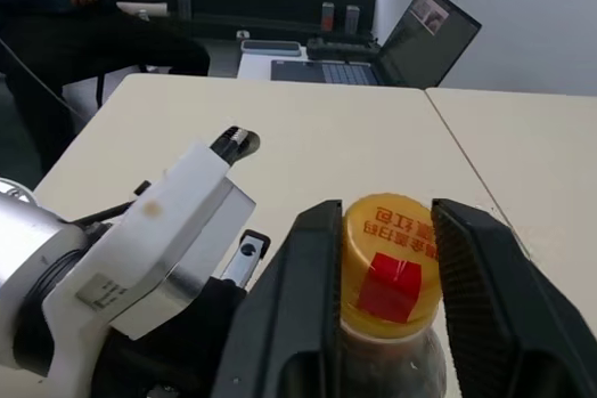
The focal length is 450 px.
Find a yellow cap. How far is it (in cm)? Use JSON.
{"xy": [391, 282], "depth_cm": 8.7}
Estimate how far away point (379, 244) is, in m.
0.090
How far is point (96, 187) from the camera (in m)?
0.352
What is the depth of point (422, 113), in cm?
51.8
